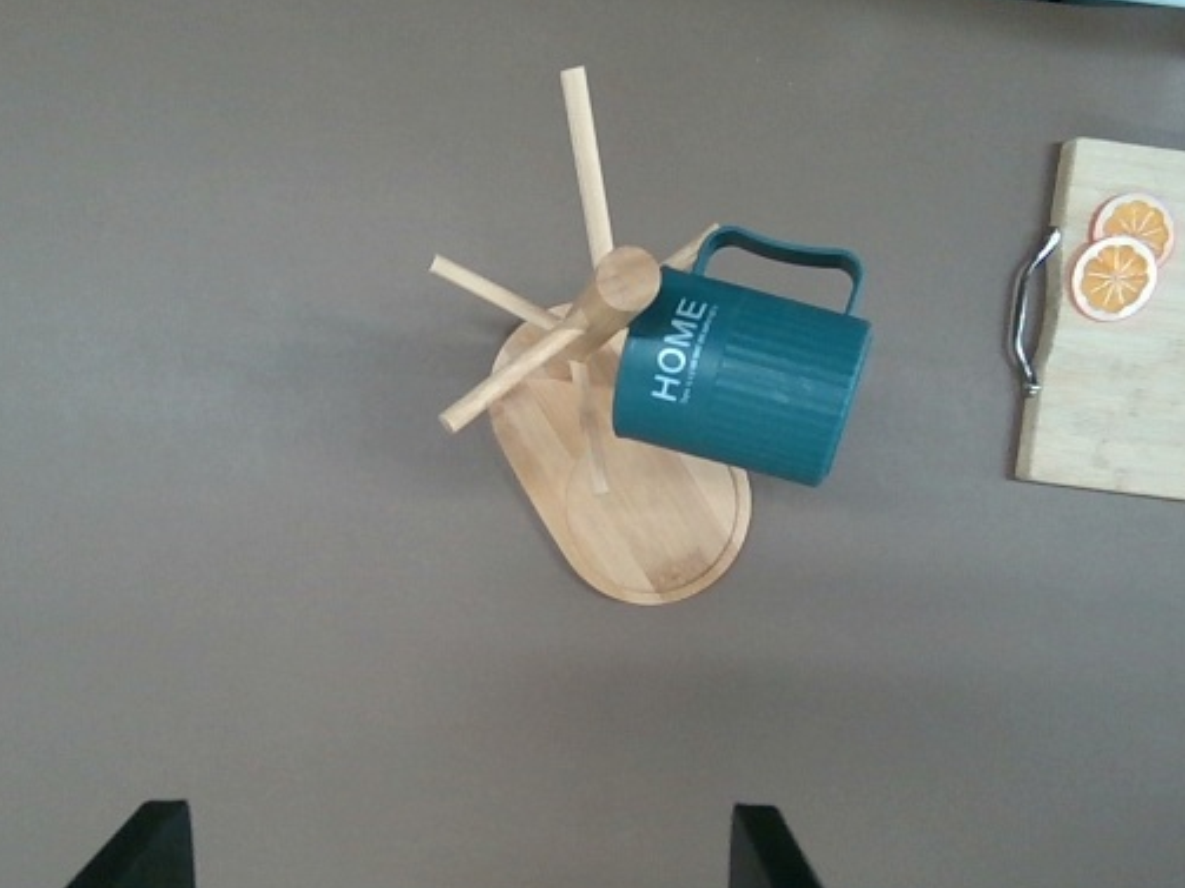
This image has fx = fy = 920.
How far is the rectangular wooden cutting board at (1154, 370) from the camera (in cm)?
63.5
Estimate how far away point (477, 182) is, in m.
0.617
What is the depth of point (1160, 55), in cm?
63.7
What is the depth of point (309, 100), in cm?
60.8
